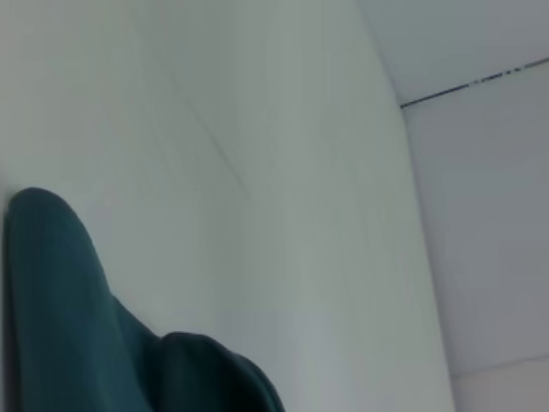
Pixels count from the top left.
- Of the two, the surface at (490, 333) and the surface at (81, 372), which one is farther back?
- Probably the surface at (490, 333).
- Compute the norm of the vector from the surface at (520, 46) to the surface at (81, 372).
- Roughly 41 inches in a straight line.
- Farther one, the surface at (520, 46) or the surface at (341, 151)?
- Farther: the surface at (520, 46)
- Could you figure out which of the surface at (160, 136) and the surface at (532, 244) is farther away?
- the surface at (532, 244)
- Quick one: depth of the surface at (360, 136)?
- Estimated at 37 inches.
